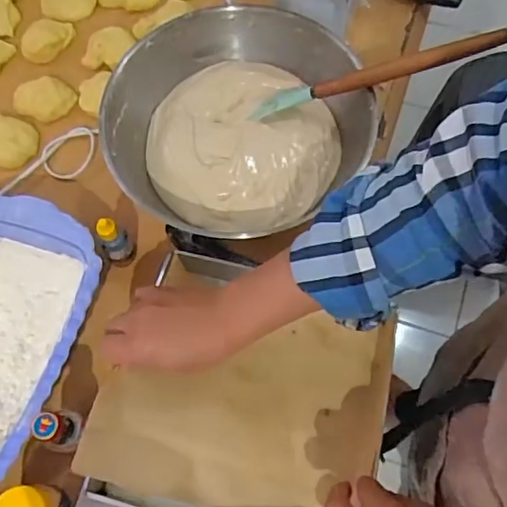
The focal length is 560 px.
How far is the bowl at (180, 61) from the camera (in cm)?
59.2
